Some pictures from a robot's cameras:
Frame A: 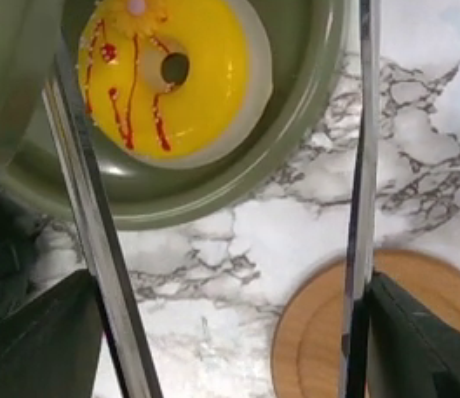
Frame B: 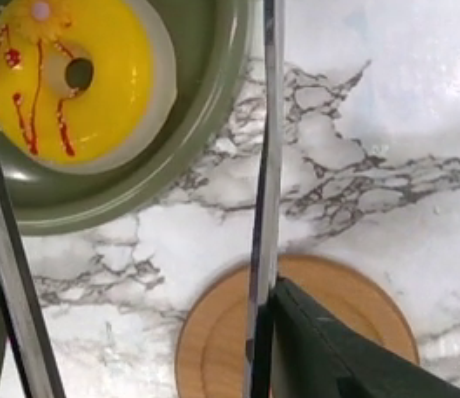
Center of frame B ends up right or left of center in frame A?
right
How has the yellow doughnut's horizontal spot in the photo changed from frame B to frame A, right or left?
right
